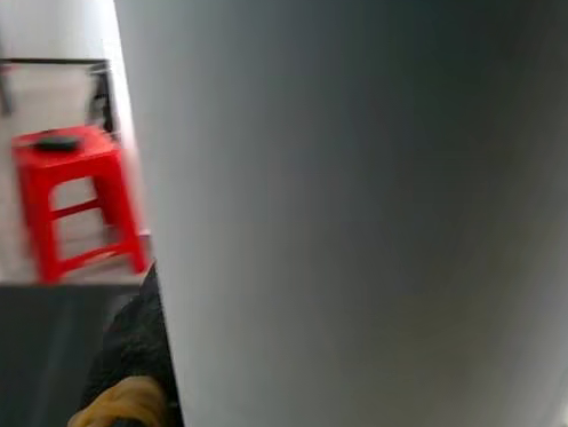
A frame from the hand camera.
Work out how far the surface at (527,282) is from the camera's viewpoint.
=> 5.0 centimetres
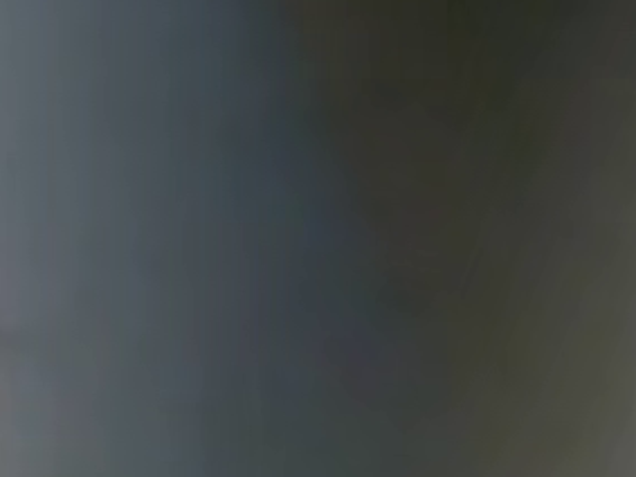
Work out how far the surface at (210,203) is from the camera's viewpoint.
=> 4.7 centimetres
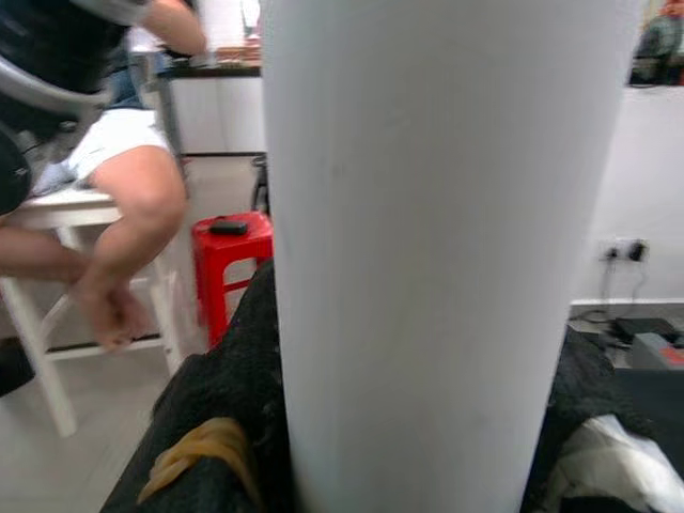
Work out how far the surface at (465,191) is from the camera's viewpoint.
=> 4.6 centimetres
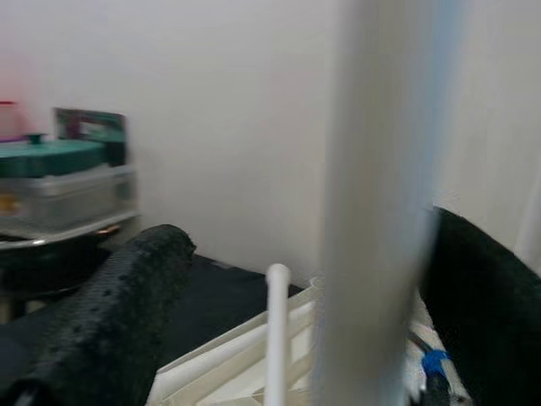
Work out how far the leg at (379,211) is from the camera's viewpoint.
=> 7.3 centimetres
